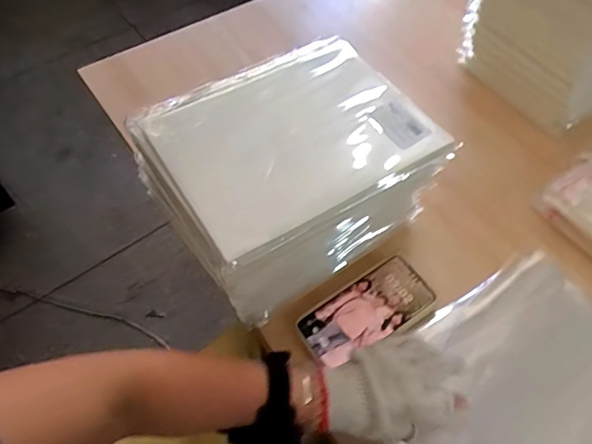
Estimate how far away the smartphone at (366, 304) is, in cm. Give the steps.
Edge pixels: (310, 351), (422, 278)
True size across the line of sight ≈ 15.9 cm
Size in pixels = sqrt((422 - 310)^2 + (351 - 278)^2) = 134 px
Focal length ≈ 490 px
Depth = focal length * true size / size in pixels = 490 * 15.9 / 134 = 58.1 cm
